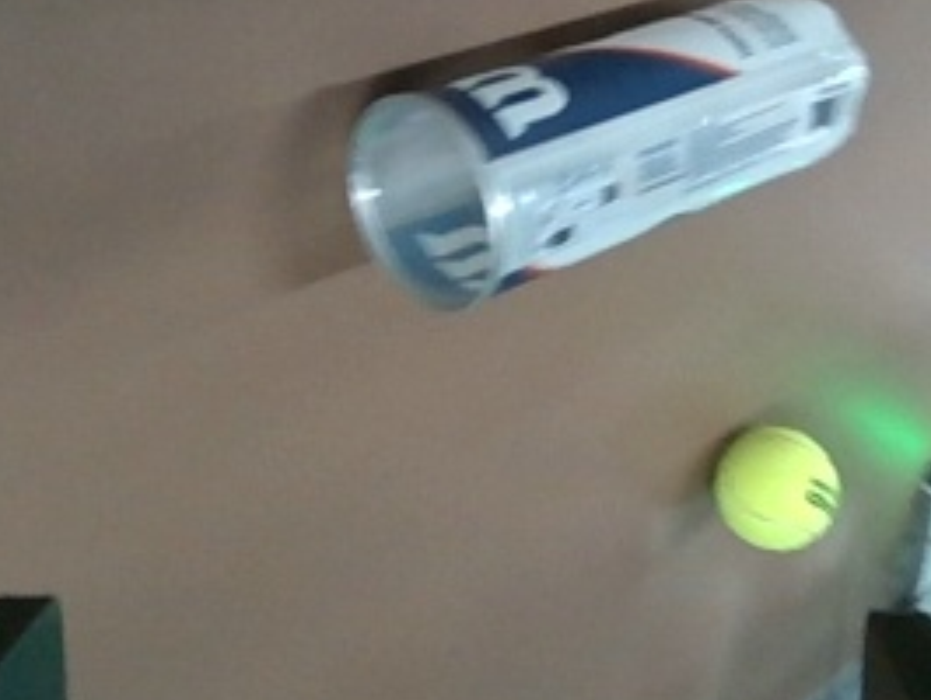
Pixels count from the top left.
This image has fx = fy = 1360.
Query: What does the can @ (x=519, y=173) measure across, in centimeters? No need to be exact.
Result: That'd be about 7 cm.
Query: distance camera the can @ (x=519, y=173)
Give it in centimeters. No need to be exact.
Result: Approximately 43 cm.
